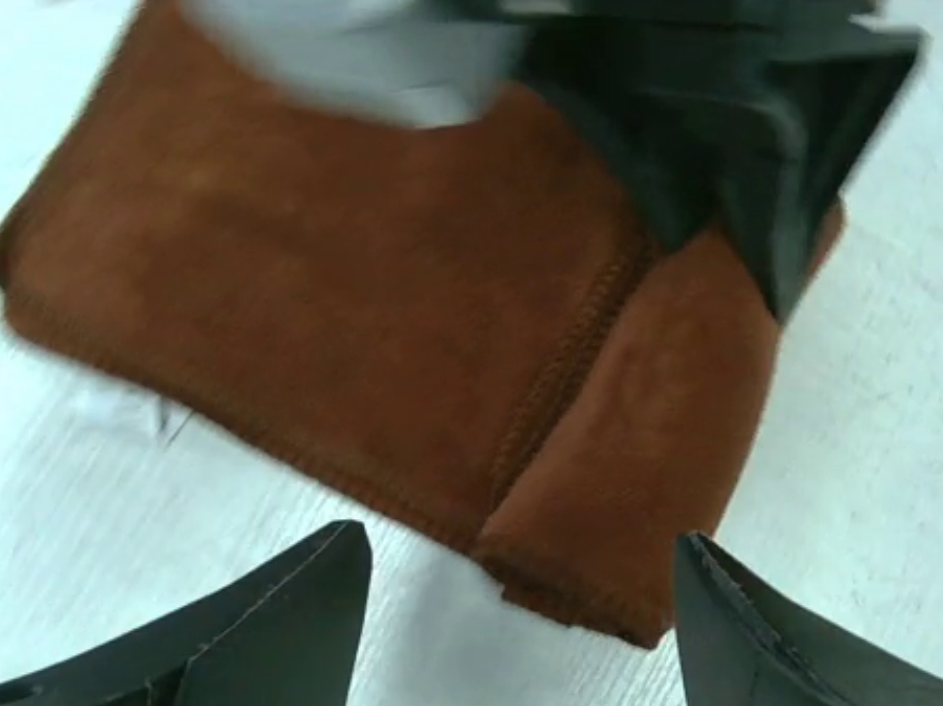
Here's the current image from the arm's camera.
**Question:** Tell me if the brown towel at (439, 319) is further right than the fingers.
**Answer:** no

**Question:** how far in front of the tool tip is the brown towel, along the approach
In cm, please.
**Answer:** Close to 12.2 cm.

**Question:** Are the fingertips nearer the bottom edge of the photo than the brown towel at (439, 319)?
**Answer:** Yes.

